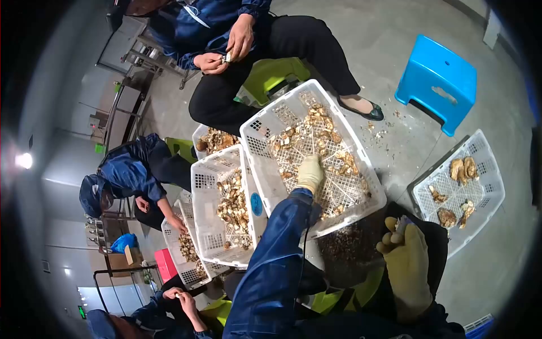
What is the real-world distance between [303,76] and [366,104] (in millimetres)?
448

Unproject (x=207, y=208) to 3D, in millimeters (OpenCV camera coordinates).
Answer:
(-371, 210, 810)

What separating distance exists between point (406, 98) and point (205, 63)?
0.887 meters

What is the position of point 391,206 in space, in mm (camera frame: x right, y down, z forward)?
(476, 166, 621)

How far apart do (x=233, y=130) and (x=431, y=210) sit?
0.947 m

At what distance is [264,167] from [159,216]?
89.8cm

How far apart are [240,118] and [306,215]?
480 millimetres

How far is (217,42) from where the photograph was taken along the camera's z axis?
51.9cm

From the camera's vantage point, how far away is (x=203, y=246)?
0.723m

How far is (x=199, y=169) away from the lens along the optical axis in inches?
32.30

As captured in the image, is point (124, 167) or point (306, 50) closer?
point (306, 50)

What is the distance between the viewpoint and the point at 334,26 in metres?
0.855

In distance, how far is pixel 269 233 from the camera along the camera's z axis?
349mm

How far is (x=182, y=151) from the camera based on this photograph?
3.928ft

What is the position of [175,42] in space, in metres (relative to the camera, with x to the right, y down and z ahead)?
(-0.433, -0.517, 0.474)

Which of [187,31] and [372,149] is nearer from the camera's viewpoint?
[187,31]

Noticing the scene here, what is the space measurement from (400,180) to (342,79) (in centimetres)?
50.8

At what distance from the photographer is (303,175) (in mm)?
540

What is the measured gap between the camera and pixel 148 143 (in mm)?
854

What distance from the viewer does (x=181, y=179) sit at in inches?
30.06
